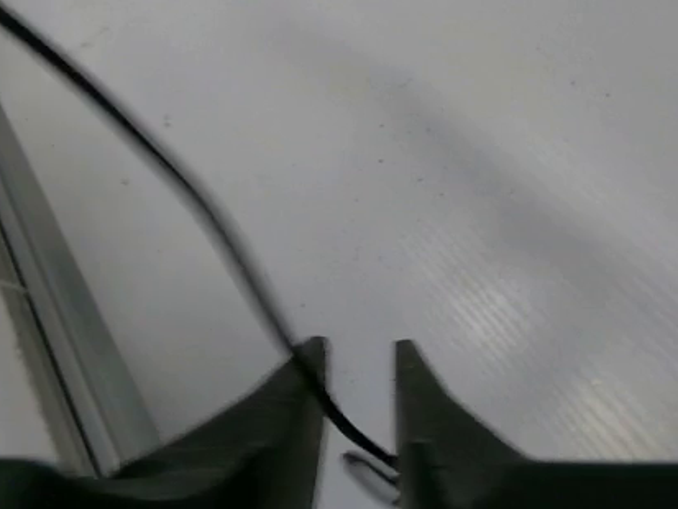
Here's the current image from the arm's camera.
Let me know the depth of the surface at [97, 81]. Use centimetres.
Approx. 41.3 centimetres.
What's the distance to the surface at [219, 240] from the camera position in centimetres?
Approx. 30.8 centimetres.
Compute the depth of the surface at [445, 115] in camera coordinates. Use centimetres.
Approx. 28.1 centimetres.
